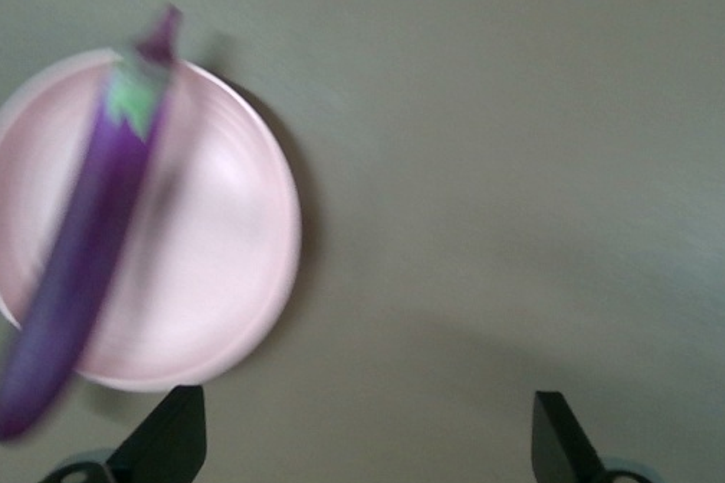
[request] relative to the pink plate at (203, 281), is the purple eggplant left or right in the picture?
[reply] Left
[request] would the gripper's fingertips end up beyond the pink plate at (203, 281) after going 20 inches forward? Reply YES or NO.
[reply] YES
